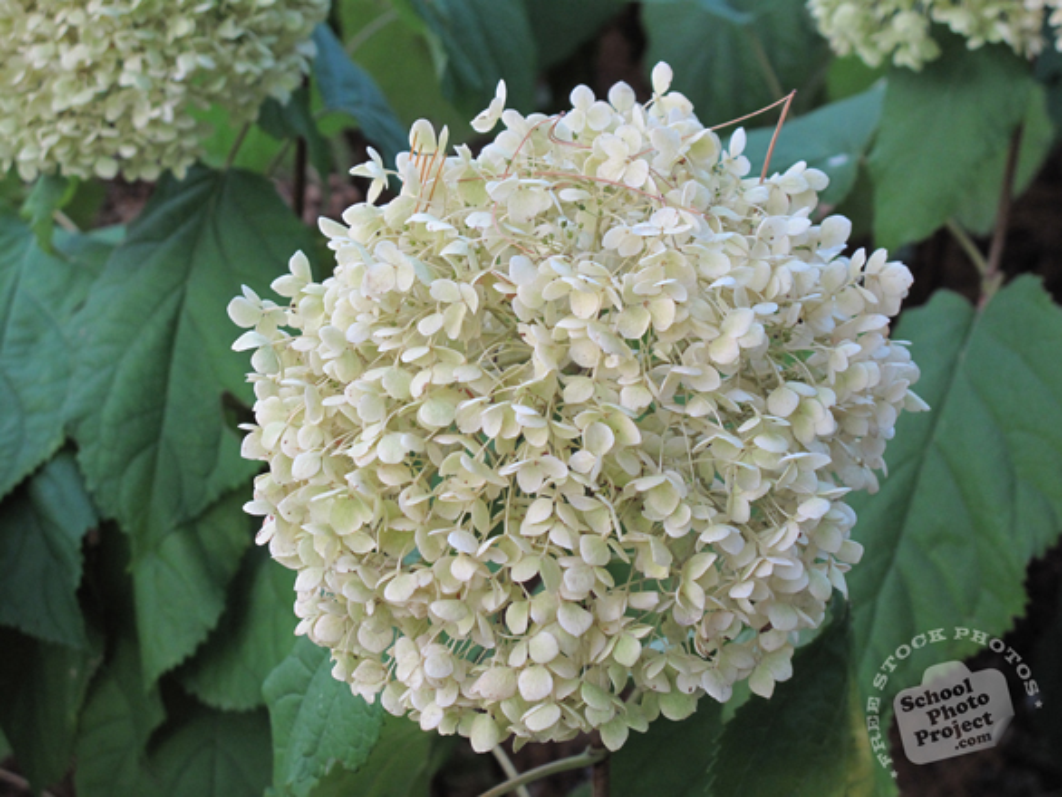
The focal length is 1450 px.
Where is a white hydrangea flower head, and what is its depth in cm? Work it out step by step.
Pixel: (573, 421)
Edge pixels: (312, 638), (845, 220)
Span in pixels = √((845 - 312)² + (638 - 220)²) = 677 px
Actual span ≈ 18.5 cm
Depth = focal length · actual span / span in pixels = 1450 · 18.5 / 677 = 39.6 cm
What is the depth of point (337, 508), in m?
0.390
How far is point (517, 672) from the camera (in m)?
0.394
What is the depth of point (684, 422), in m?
0.394
